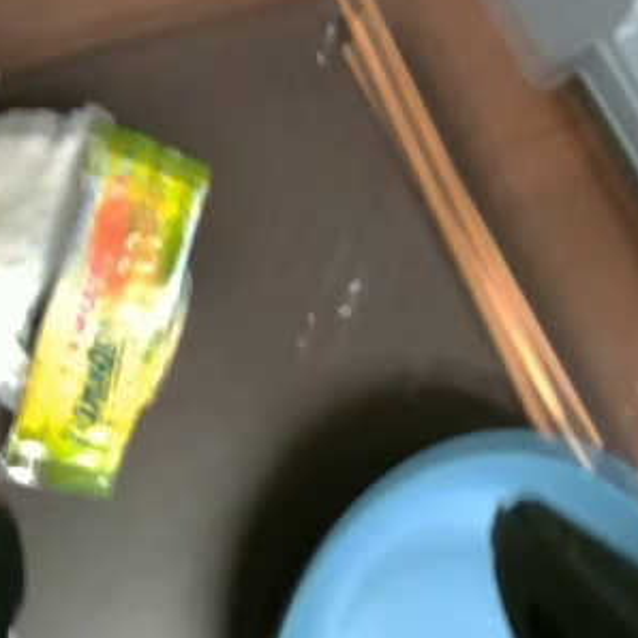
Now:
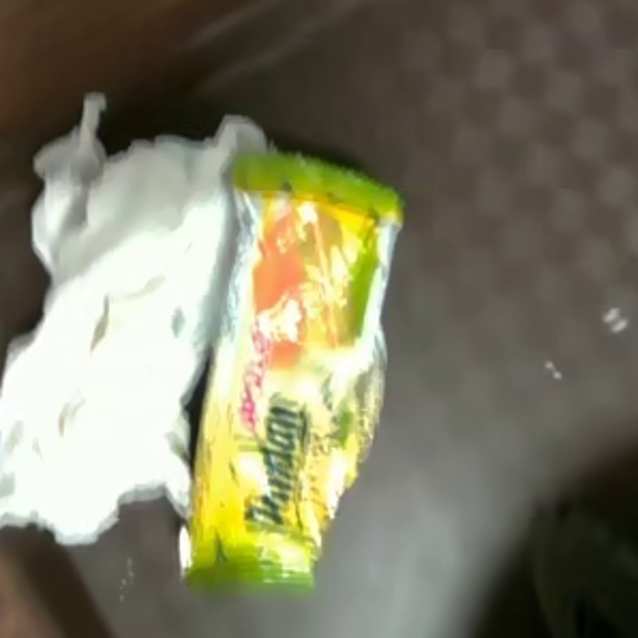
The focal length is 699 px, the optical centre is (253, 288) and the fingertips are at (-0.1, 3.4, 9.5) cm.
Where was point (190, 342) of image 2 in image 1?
[39, 266]
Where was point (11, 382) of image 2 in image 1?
out of view
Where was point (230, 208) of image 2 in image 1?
[83, 165]
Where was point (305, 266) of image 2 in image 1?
[136, 215]
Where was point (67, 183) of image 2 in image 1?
out of view
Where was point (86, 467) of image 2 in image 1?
out of view
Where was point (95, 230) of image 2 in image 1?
out of view
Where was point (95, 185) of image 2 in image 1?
out of view
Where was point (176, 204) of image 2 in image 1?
[42, 156]
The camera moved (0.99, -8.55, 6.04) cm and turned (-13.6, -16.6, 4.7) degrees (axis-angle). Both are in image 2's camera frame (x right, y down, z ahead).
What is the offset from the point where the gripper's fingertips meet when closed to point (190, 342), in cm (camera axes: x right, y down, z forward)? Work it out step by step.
In image 1: (39, 266)
Lens distortion: small
With the camera's turn undone = (39, 266) rotated by (13.6, 16.6, -4.7) degrees = (237, 109)
Parallax in y = 109 - 342 = -233 px
Pixels from centre = 109 - 288 = -179 px
Depth = (focal length * move down - pixels from centre * move ahead) / parallax = (699 * (-8.55) - (-179) * 6.04) / (-233) = (-5976.45 - (-1081.16)) / (-233) = -4895.29 / (-233) = 21.0 cm
Right of the camera = (x - centre x) * depth / focal length = (190 - 253) * 21.0 / 699 = -1.9 cm
Down from the camera = (y - centre y) * depth / focal length = (342 - 288) * 21.0 / 699 = 1.6 cm
From the fingertips = (right, down, depth) - fingertips = (-1.9, 1.6, 21.0) - (-0.1, 3.4, 9.5) = (-1.8, -1.8, 11.5) cm
Between the fingers? no
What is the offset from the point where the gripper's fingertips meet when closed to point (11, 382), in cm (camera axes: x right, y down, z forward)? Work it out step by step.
In image 1: out of view, so can't triangulate
Depth by eye ≈ 20.7 cm
Right of the camera = (x - centre x) * depth / focal length = (11 - 253) * 20.7 / 699 = -7.2 cm
Down from the camera = (y - centre y) * depth / focal length = (382 - 288) * 20.7 / 699 = 2.8 cm
From the fingertips = (right, down, depth) - fingertips = (-7.2, 2.8, 20.7) - (-0.1, 3.4, 9.5) = (-7.1, -0.6, 11.2) cm
Between the fingers? no
